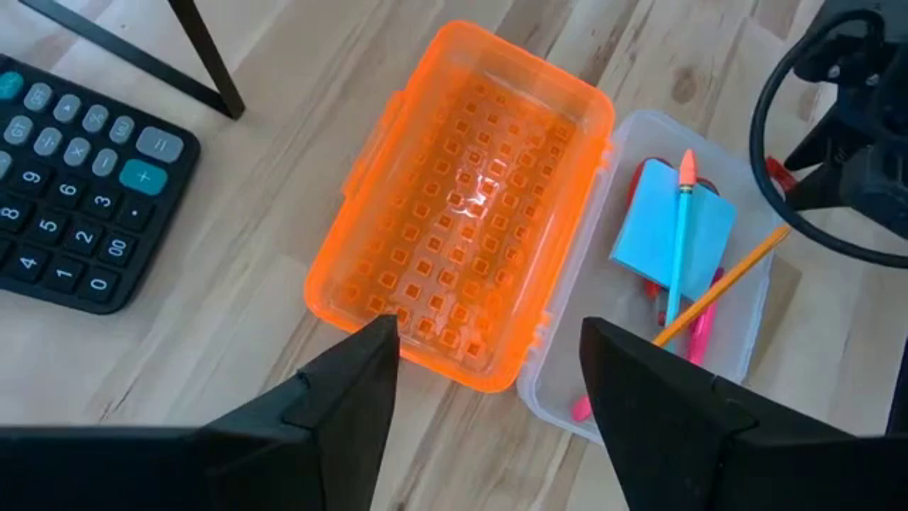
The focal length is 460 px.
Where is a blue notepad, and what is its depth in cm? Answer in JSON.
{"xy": [644, 246], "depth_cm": 30.9}
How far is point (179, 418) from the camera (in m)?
0.263
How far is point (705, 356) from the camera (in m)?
0.326
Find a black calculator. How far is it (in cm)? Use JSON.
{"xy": [100, 161], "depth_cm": 26.2}
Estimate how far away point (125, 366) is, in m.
0.262
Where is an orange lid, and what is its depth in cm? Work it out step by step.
Position in the image: (468, 189)
Edges: (360, 155), (567, 248)
Span in the image = √((567 − 360)² + (248 − 155)²) = 227 px
Real span ≈ 14.4 cm
Depth = focal length × real span ÷ span in the image = 460 × 14.4 ÷ 227 = 29.2 cm
